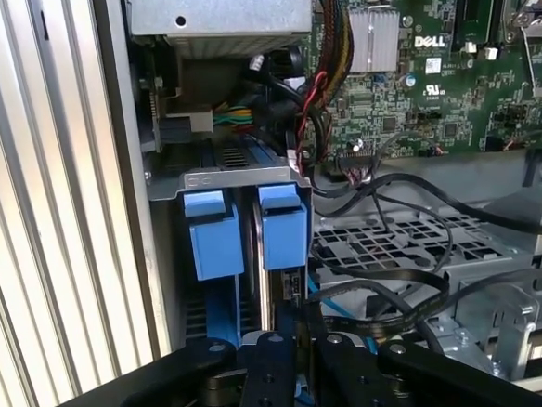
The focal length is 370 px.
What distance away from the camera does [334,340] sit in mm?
104

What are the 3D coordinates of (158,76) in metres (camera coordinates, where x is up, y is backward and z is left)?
(0.053, -0.152, 0.047)

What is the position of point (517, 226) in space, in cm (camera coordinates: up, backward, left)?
(-1.7, -27.7, -18.6)

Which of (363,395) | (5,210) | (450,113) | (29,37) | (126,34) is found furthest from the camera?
(450,113)

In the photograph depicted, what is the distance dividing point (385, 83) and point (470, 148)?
0.106 m

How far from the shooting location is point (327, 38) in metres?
0.211

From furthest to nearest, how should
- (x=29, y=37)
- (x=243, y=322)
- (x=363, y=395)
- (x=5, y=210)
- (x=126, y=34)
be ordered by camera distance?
(x=5, y=210) > (x=29, y=37) > (x=243, y=322) > (x=126, y=34) > (x=363, y=395)

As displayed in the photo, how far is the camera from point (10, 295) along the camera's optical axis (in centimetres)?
29.0

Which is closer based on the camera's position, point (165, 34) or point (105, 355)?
point (165, 34)

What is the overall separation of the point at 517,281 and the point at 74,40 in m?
0.338

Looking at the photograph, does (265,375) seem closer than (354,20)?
Yes

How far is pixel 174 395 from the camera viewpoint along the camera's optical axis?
8.8 cm

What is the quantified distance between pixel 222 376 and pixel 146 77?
0.116m

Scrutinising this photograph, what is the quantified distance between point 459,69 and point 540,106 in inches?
3.68

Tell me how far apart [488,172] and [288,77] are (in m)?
0.231

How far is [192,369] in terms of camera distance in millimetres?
90

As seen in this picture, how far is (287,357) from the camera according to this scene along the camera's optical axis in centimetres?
9.3

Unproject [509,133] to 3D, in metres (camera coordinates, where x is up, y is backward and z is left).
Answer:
(0.063, -0.330, -0.215)

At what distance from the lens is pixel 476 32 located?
27.0 centimetres

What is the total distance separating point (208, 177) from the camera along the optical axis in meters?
0.148

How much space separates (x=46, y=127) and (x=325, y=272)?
0.746ft

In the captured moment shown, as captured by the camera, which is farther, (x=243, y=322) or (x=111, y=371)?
(x=111, y=371)

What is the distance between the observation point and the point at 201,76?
262 mm
